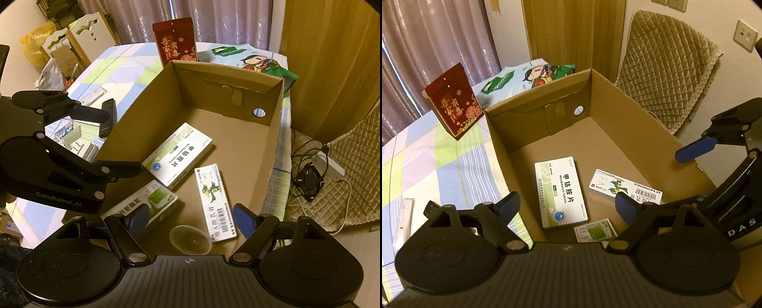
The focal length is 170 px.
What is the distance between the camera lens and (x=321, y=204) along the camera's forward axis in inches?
21.23

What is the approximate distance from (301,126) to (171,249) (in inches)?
32.24

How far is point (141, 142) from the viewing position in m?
0.30

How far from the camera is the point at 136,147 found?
0.964 ft

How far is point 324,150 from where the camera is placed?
0.57 metres

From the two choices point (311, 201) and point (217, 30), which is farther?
point (217, 30)

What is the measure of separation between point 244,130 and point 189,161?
137 mm

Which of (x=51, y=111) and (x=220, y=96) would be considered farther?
(x=220, y=96)

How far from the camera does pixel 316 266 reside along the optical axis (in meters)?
0.04

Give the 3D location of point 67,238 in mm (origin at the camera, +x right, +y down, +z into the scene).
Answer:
(-55, 34, 61)

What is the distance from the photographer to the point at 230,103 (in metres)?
0.34

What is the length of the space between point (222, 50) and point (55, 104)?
1.730 ft

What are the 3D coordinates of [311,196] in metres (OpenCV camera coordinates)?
(0.453, 0.120, 0.541)

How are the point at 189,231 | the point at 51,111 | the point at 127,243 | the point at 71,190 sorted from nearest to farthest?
the point at 127,243 < the point at 71,190 < the point at 51,111 < the point at 189,231

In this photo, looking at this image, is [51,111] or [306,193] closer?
[51,111]

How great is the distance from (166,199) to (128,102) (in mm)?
311

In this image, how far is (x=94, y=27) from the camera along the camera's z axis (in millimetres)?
883

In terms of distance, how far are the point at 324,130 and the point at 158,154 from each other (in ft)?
2.71

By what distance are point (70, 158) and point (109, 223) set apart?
66 millimetres

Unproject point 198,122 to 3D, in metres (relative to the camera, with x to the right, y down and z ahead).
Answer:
(0.019, -0.090, 0.376)

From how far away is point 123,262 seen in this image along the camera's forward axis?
5.4 centimetres

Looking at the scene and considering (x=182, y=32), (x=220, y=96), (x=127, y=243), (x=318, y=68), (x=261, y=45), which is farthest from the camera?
(x=261, y=45)

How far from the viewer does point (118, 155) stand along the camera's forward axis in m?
0.26
